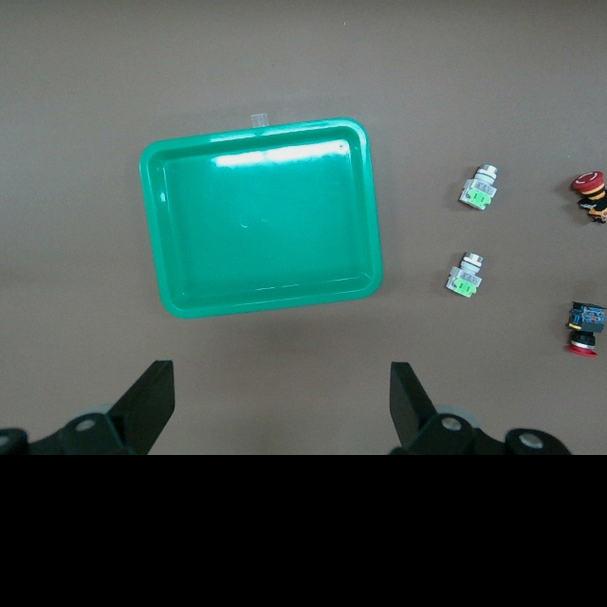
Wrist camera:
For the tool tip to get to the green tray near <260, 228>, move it 0.06 m left, 0.03 m up and 0.40 m forward.
